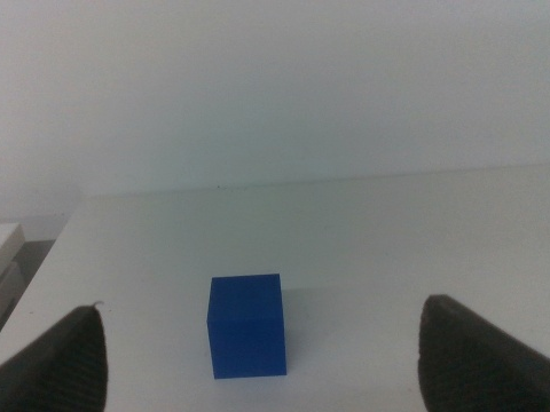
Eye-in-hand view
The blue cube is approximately 0.049 meters in width.
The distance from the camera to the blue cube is 0.337 meters.
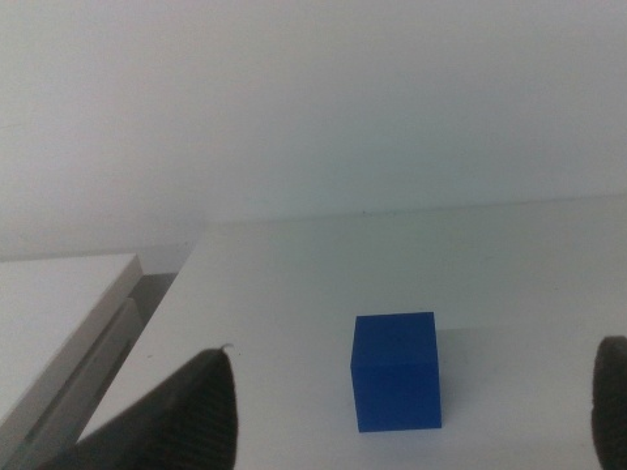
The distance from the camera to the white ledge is 0.489 meters.
